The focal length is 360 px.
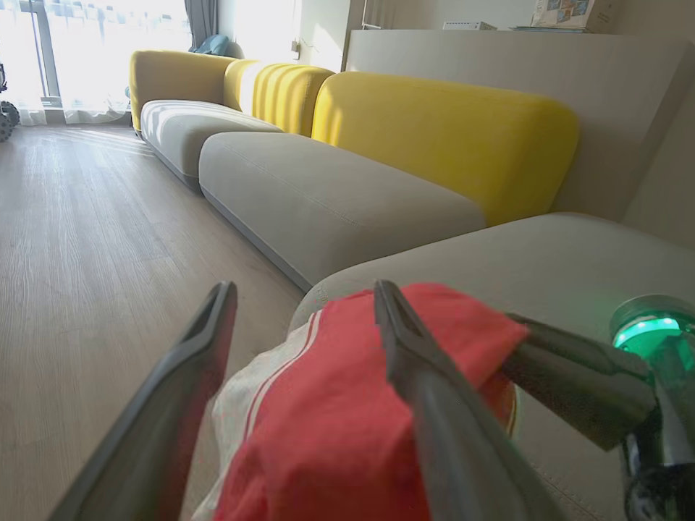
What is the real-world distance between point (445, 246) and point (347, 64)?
172.2 cm

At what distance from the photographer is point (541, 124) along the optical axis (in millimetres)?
1084

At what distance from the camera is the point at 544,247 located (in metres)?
0.847

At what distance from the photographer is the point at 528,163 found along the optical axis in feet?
3.712

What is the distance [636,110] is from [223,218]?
60.54 inches

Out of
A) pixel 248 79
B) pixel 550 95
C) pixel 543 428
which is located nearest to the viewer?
pixel 543 428

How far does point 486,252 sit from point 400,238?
22.3 centimetres

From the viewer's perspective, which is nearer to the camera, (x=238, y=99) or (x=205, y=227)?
(x=205, y=227)

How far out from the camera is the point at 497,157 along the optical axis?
115.3cm

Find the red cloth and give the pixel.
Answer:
(323, 435)

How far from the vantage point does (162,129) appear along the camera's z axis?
1949mm

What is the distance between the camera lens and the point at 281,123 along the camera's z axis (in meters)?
2.030

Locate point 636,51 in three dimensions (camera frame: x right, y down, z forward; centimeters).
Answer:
(86.3, -62.4, 107.7)

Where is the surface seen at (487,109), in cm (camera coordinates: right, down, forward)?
(44.7, -48.7, 116.6)

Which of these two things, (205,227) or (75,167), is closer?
(205,227)

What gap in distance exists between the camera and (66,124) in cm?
289.6

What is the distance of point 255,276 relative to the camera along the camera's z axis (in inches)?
47.34

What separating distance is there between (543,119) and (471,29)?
2.275 ft
